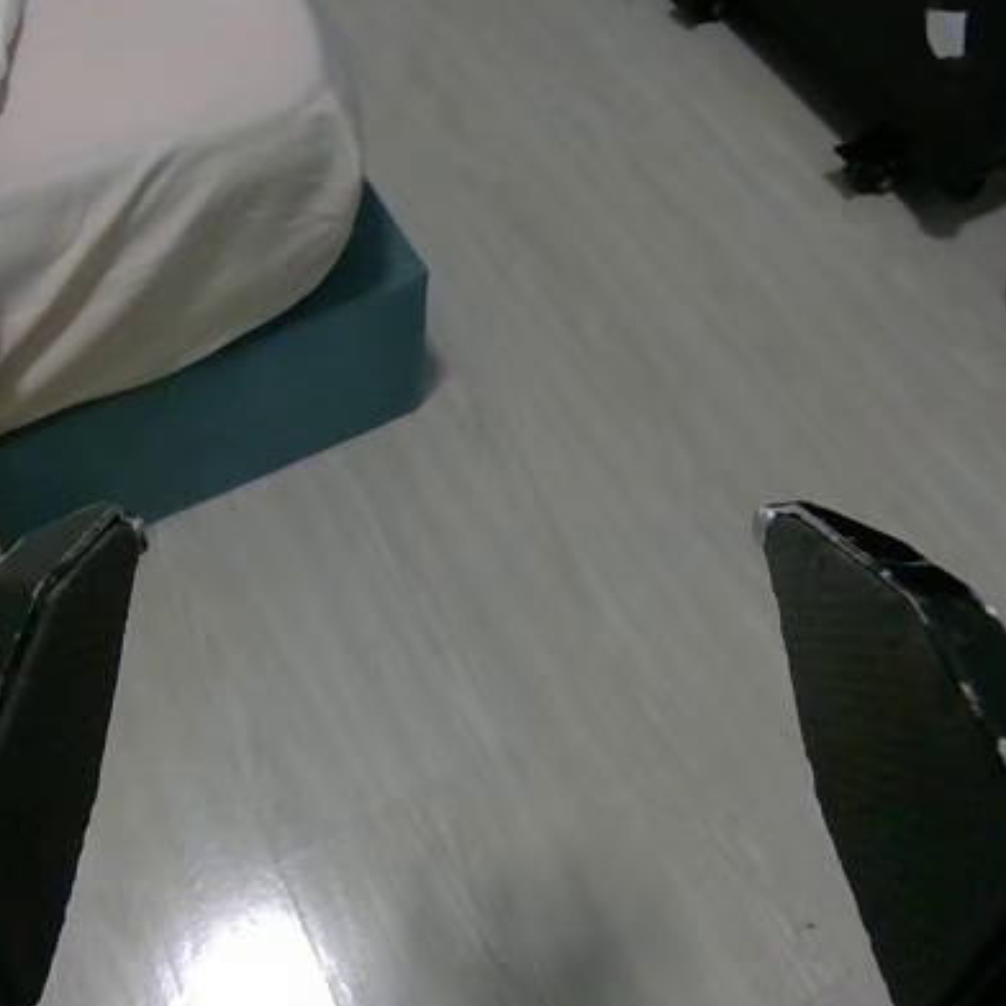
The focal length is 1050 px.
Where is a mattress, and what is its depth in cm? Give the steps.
Position in the image: (168, 165)
Edge pixels: (0, 108), (358, 187)
Apparent size = √((358 − 0)² + (187 − 108)²) = 367 px
Actual size ≈ 19.7 cm
Distance from the camera = focal length × actual size ÷ apparent size = 1050 × 19.7 ÷ 367 = 56.4 cm
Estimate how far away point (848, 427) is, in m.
0.889
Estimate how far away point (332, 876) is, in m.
0.725
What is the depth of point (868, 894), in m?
0.087
